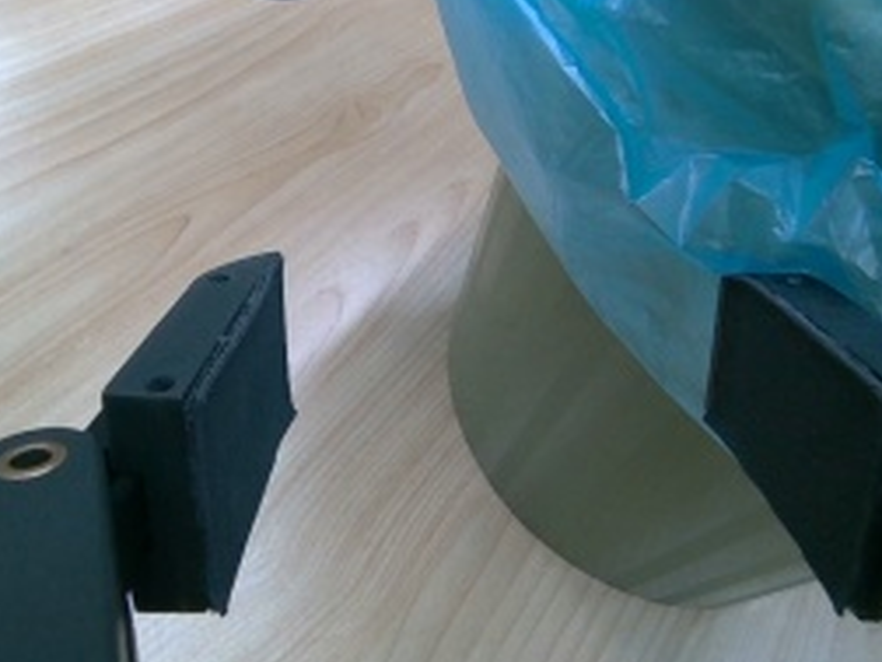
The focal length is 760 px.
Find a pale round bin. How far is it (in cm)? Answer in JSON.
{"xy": [610, 474], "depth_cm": 21.3}
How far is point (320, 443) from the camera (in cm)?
25.4
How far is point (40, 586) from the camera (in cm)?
5.1
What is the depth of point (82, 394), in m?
0.24
